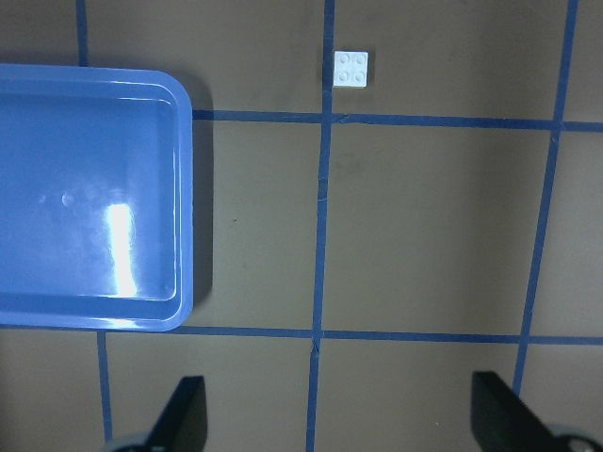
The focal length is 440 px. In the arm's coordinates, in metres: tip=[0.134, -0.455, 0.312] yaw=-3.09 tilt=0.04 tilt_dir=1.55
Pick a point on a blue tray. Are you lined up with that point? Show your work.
Blue tray: at (97, 146)
Spot straight below the gripper: (316, 236)
Error right in the picture ≈ -0.224 m
Error up in the picture ≈ 0.100 m
Picture right, in the arm's axes = (cos(yaw), sin(yaw)) = (cos(-3.09), sin(-3.09)) = (-0.999, -0.052)
Picture up, in the arm's axes = (-sin(yaw), cos(yaw)) = (0.052, -0.999)
Move = error right × picture right + error up × picture up = -0.224 × (-0.999, -0.052) + 0.100 × (0.052, -0.999) = (0.229, -0.088) m
Goal = tip + move = (0.134, -0.455) + (0.229, -0.088) = (0.363, -0.543) m
Length of the move = √(0.229² + (-0.088)²) = 0.245 m
Lined up (within 0.02 m)? 0.245 ≥ 0.02, so no
